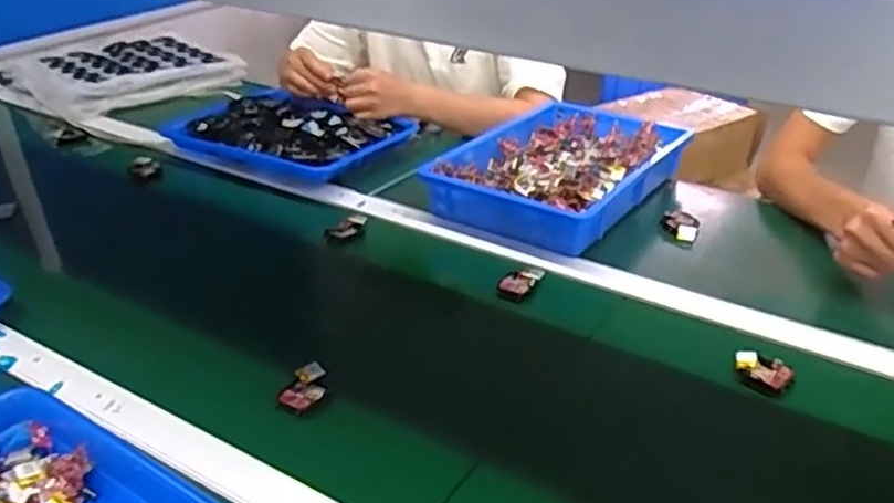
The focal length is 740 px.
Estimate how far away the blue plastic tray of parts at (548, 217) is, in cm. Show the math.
Endpoints: (419, 178), (690, 133)
Real size ≈ 37.6 cm
Apparent size = √((690 - 419)² + (178 - 133)²) = 275 px
Distance from the camera = focal length · real size / apparent size = 740 · 37.6 / 275 = 101.2 cm
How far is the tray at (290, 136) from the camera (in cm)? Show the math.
Endpoints: (164, 134), (419, 125)
Real size ≈ 38.2 cm
Apparent size = √((419 - 164)² + (134 - 125)²) = 255 px
Distance from the camera = focal length · real size / apparent size = 740 · 38.2 / 255 = 110.9 cm
